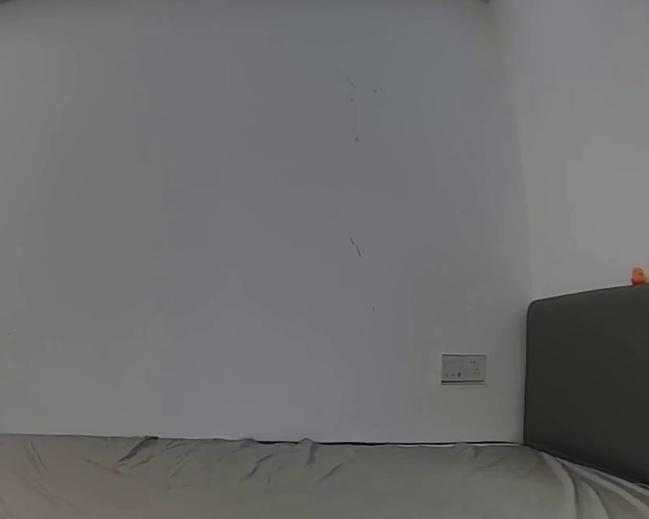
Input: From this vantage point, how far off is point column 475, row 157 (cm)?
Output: Maybe 166.6 centimetres.
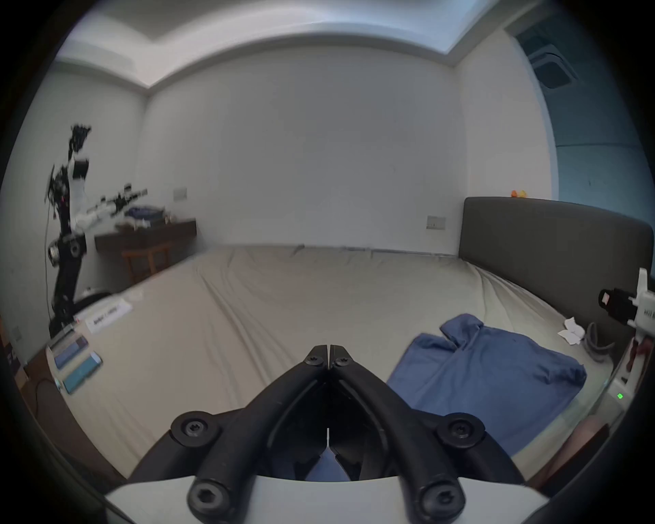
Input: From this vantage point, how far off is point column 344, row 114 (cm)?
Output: Maybe 116.2 centimetres.
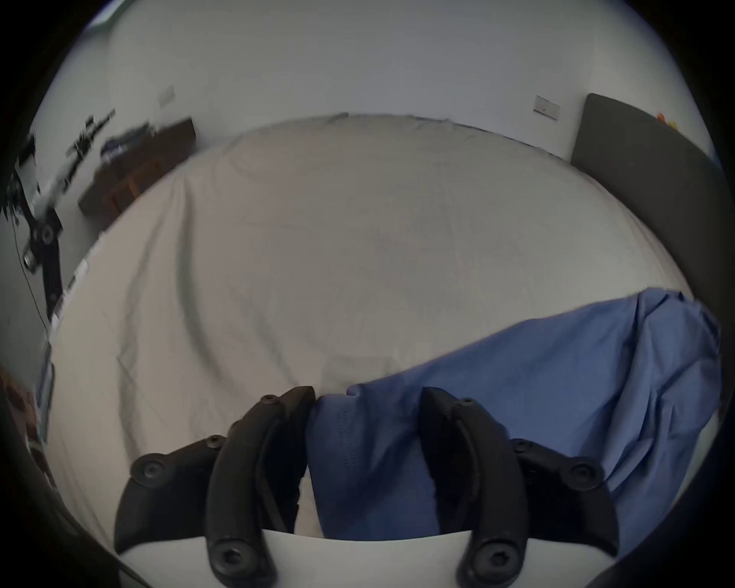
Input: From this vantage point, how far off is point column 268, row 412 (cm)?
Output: Maybe 7.8 centimetres.
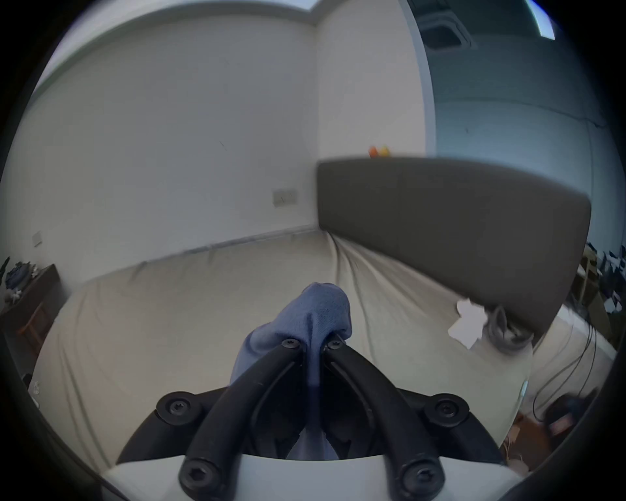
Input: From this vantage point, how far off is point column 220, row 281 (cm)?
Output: Maybe 71.4 centimetres.
